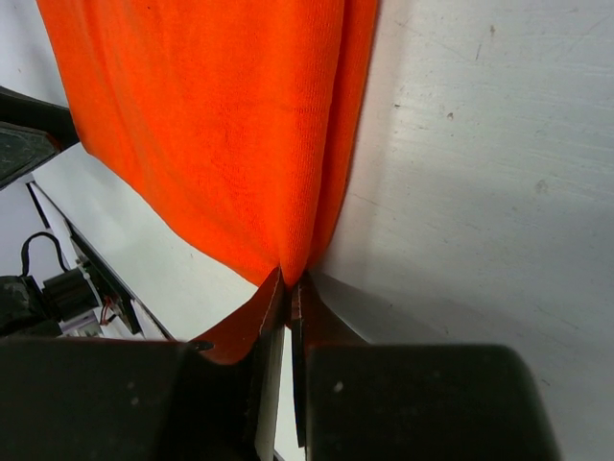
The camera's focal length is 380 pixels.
**Question:** Could you check if point x=509, y=26 is closer to the camera than 0.15 metres? (Y/N)
**Answer:** Y

**Question:** Could you check if point x=382, y=394 is closer to the camera than 0.01 metres? (Y/N)
**Answer:** N

**Question:** Could you check if point x=342, y=116 is closer to the camera than 0.2 metres? (Y/N)
**Answer:** Y

**Question:** Could you check if point x=563, y=441 is closer to the camera than 0.04 metres? (Y/N)
**Answer:** N

**Question:** Could you check if point x=287, y=424 is closer to the camera than 0.034 metres? (Y/N)
**Answer:** N

**Question:** Could you check if point x=86, y=415 is closer to the camera than 0.05 metres? (Y/N)
**Answer:** Y

**Question:** i need the depth for point x=272, y=204
A rough figure will do.
**Answer:** 0.13 metres

